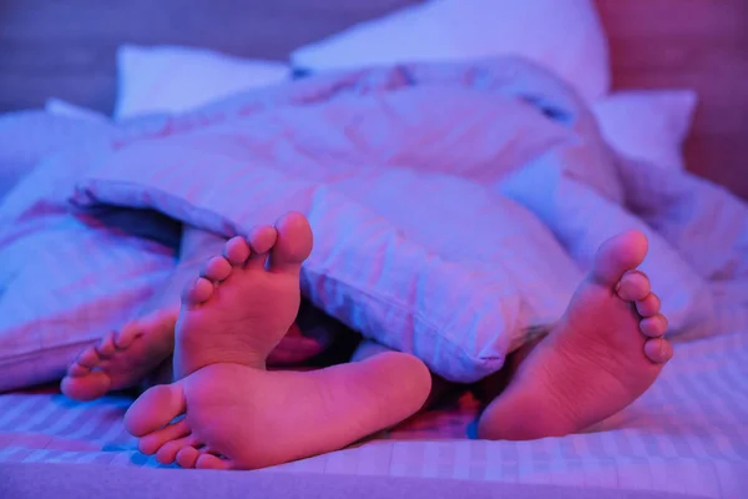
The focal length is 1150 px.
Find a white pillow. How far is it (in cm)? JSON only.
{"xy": [185, 77], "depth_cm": 214.6}
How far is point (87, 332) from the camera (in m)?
1.119
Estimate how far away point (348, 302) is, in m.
1.064
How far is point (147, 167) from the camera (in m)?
1.184
